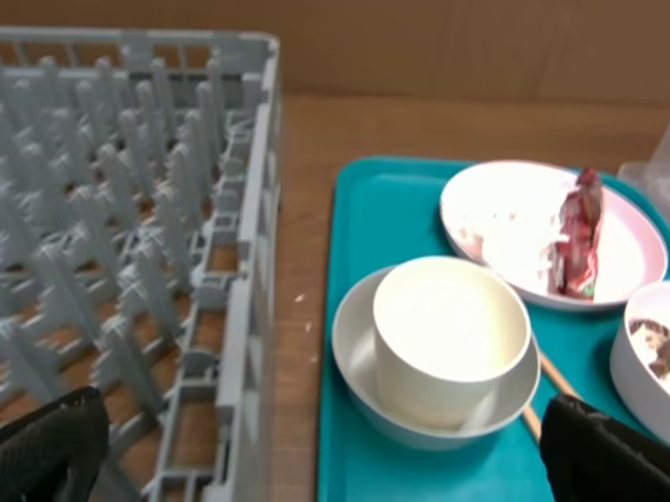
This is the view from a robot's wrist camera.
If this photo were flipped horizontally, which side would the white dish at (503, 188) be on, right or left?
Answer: left
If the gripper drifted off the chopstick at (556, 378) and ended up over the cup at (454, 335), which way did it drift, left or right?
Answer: left
